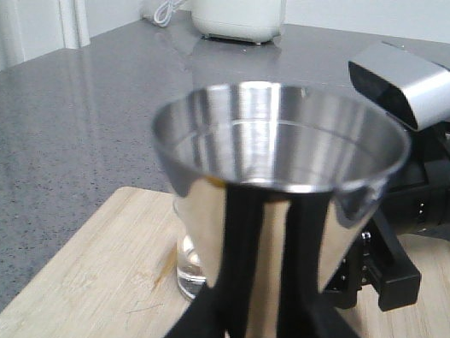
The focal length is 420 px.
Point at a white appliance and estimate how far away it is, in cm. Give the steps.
Position in the image: (240, 16)
Edges: (192, 22), (283, 22)
Size in pixels = 283 − 192 = 91 px
True size ≈ 20.5 cm
Distance from the camera = focal length × true size / size in pixels = 420 × 20.5 / 91 = 94.6 cm
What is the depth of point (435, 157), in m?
0.254
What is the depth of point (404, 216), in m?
0.251
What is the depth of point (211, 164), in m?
0.100
